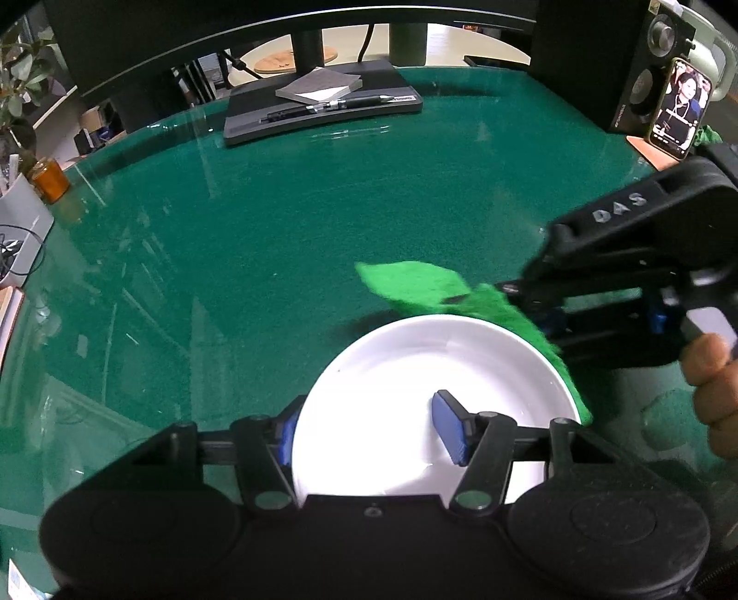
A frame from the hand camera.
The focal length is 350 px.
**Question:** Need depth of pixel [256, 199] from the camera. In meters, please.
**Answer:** It's roughly 0.258 meters from the lens.

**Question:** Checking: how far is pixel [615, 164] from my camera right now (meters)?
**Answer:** It's 0.295 meters away.

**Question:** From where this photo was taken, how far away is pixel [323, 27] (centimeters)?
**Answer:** I'd estimate 24.8 centimeters.

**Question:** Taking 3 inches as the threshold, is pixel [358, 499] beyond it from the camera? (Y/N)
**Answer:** N

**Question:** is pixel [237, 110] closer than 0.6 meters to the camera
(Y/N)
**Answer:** Y

